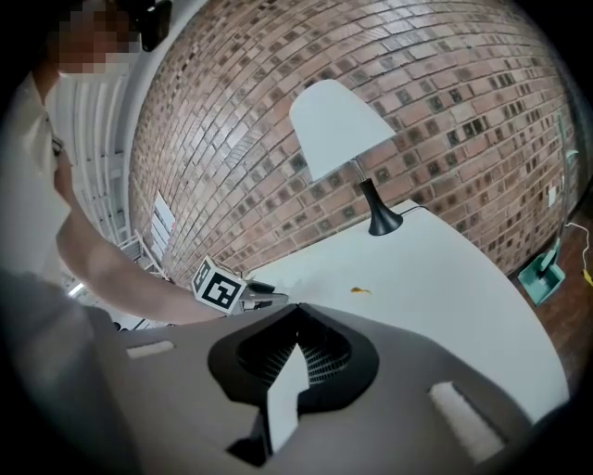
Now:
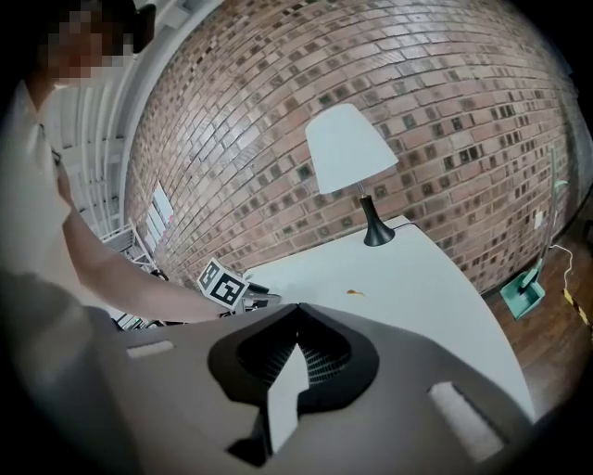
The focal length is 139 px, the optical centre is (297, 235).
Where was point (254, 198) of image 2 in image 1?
[249, 196]
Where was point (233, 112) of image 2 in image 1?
[221, 112]
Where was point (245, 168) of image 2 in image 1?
[237, 166]
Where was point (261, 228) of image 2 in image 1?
[260, 227]
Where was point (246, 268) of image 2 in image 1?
[250, 270]
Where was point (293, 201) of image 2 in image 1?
[289, 195]
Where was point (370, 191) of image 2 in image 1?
[370, 175]
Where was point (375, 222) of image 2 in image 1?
[379, 207]
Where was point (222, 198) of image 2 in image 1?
[219, 199]
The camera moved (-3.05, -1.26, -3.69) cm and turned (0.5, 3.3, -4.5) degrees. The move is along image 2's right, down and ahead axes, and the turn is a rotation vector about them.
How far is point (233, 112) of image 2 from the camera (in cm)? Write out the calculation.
Same point in image 1: (221, 112)
Lens distortion: too large to triangulate
Depth ≈ 44.7 cm
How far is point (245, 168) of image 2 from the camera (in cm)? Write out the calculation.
Same point in image 1: (237, 166)
Lens distortion: too large to triangulate
Depth ≈ 54.2 cm
